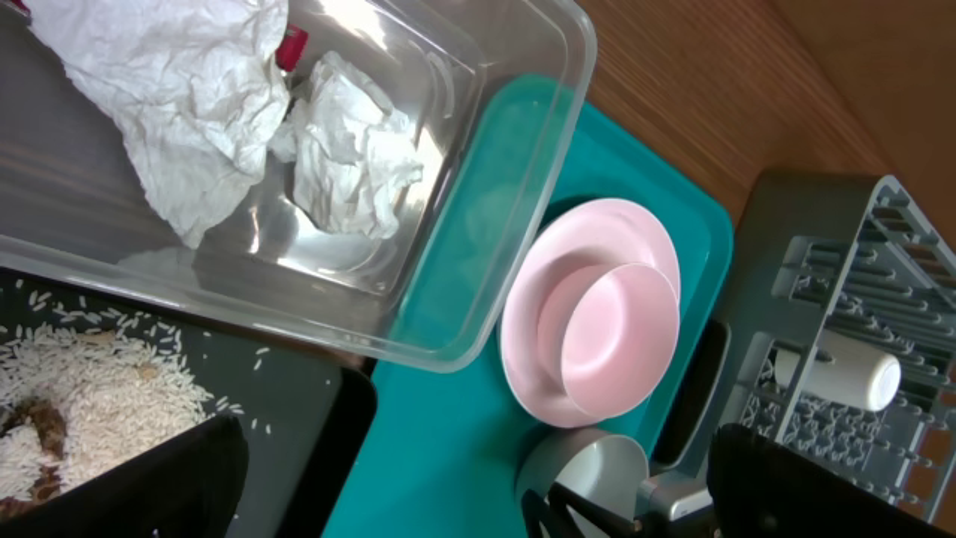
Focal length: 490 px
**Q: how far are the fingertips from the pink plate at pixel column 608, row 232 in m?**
0.321

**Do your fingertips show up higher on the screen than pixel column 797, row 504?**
yes

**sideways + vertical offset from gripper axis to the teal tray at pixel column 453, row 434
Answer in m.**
left by 0.019 / down by 0.196

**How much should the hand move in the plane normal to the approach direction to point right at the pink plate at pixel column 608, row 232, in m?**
right by 0.104 / down by 0.073

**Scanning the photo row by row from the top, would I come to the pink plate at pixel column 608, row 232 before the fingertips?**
yes

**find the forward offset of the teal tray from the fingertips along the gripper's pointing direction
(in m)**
0.199

